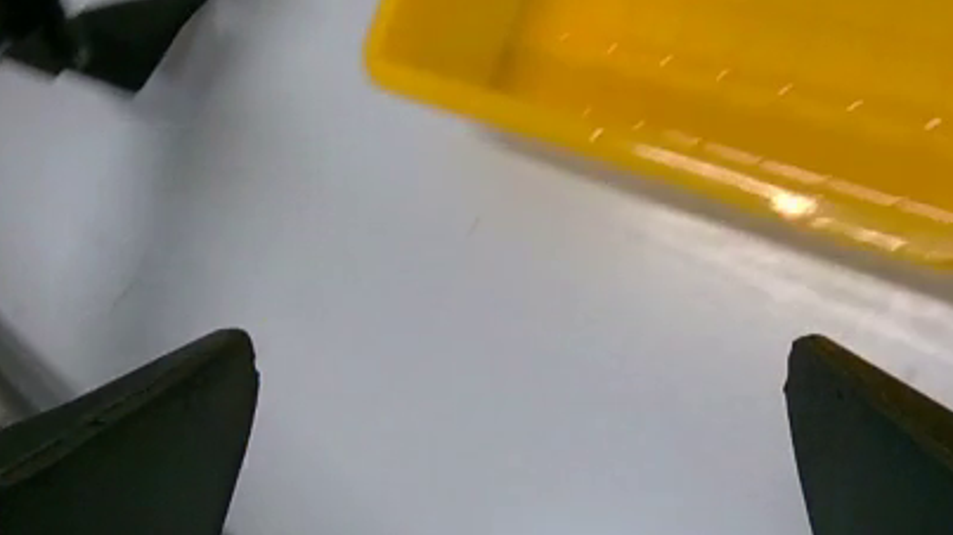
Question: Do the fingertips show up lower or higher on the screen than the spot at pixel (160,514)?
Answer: In the picture, the fingertips appear higher than the spot at pixel (160,514).

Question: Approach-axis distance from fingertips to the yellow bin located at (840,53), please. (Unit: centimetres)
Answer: The approach depth from the fingertips to the yellow bin located at (840,53) is about 17 cm.

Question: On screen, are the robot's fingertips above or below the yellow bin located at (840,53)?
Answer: The robot's fingertips appear below the yellow bin located at (840,53) in the image.

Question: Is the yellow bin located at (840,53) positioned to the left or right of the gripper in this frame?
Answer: Aligning the TCP with the yellow bin located at (840,53) requires a shift to the right.

